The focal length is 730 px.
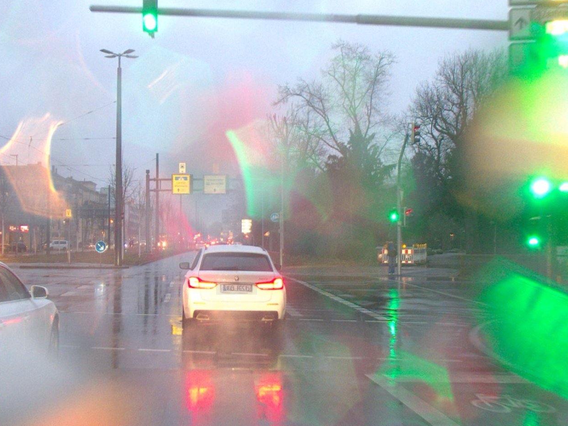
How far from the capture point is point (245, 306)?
11947 mm

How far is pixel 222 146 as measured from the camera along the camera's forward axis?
65.0m

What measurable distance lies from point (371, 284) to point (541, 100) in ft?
127

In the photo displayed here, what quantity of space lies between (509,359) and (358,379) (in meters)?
2.86

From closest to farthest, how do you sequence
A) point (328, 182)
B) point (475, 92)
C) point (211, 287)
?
1. point (211, 287)
2. point (475, 92)
3. point (328, 182)

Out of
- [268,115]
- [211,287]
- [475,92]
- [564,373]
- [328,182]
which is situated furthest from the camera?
[268,115]

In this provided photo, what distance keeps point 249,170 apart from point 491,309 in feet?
174

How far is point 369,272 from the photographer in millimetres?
50781

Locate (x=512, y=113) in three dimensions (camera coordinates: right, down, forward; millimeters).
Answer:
(3833, -1587, 12645)

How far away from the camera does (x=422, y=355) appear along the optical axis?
1079 centimetres

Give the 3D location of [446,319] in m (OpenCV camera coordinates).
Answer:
(2.84, 1.79, 13.06)

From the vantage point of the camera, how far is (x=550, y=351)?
10963mm

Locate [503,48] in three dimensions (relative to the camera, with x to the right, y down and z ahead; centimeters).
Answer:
(374, -268, 1289)

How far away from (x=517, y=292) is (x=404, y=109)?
11.7 ft

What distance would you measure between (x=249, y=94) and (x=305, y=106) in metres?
6.32

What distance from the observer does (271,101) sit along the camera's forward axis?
64.9 m

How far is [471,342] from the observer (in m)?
12.7

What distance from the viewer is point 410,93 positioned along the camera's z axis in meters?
13.1

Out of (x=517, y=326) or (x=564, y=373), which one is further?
(x=517, y=326)

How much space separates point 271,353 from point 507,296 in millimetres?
4228

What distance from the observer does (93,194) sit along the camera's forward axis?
131 ft

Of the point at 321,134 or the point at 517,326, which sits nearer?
the point at 517,326

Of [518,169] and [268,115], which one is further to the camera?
[268,115]
